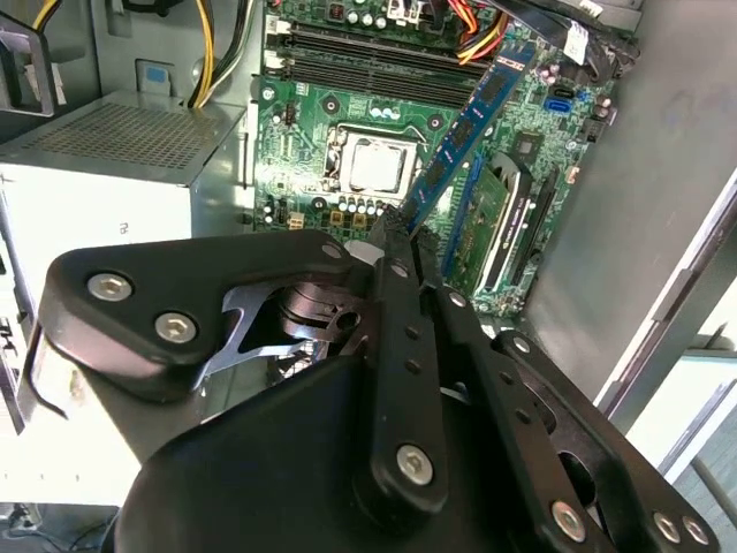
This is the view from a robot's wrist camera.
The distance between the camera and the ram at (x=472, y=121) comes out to 0.16 m.
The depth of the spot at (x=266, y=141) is 0.33 m.
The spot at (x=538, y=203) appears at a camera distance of 0.36 m.
